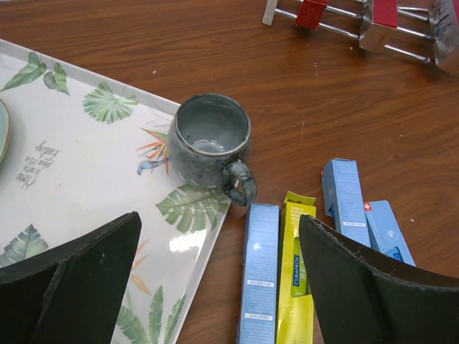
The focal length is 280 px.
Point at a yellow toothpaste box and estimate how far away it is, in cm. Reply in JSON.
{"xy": [295, 309], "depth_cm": 27.1}
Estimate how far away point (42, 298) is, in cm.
7.1
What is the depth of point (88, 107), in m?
0.379
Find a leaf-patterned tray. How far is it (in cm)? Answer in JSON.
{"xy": [84, 163], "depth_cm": 34.3}
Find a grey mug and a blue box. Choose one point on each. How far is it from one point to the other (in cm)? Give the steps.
Grey mug: pixel (209, 137), depth ≈ 36.4 cm
Blue box: pixel (343, 201), depth ≈ 32.9 cm
Gap across the image ≈ 17.9 cm
Depth gap = 36.4 - 32.9 = 3.5 cm
Total distance = √(gap across the image² + depth gap²) = √(17.9² + 3.5²) = 18.2 cm
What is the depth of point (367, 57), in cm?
51.0
